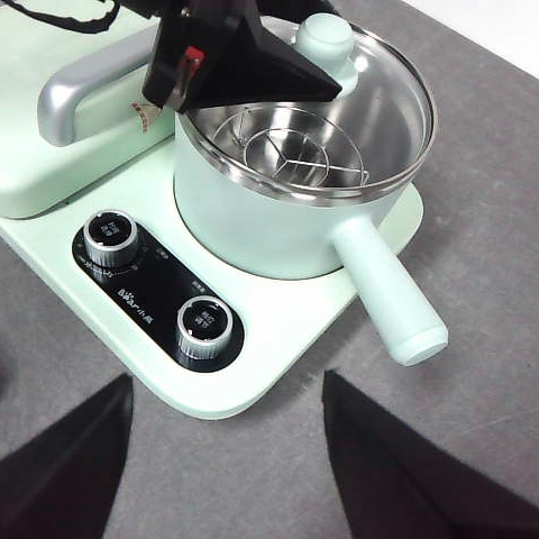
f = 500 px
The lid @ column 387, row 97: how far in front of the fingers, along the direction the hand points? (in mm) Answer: Roughly 232 mm.
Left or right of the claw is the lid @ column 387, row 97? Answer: Right.
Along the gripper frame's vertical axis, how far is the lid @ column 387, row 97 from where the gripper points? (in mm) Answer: 57 mm up.
